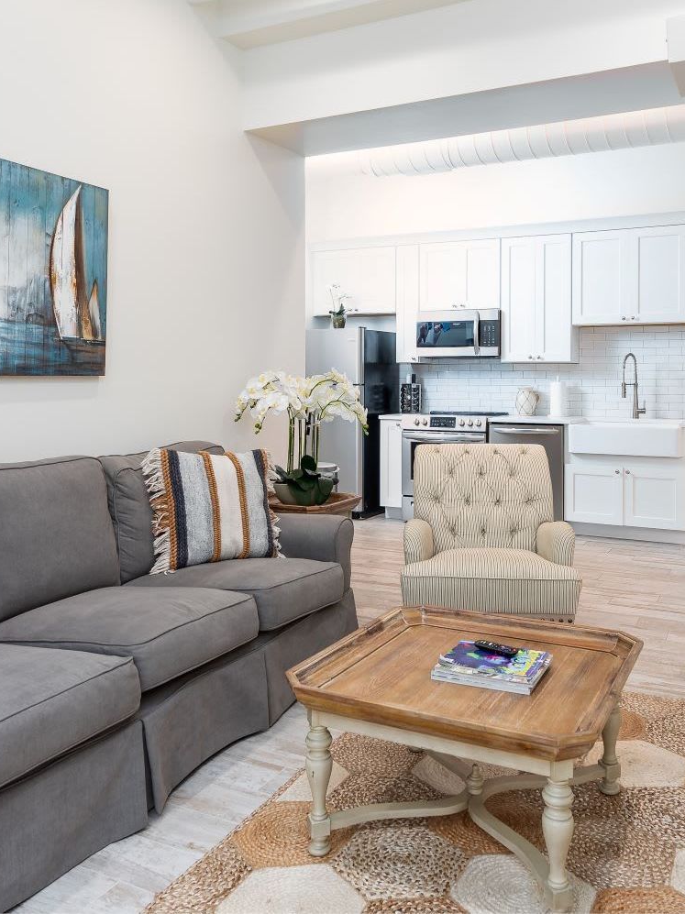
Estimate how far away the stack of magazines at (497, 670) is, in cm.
208.2
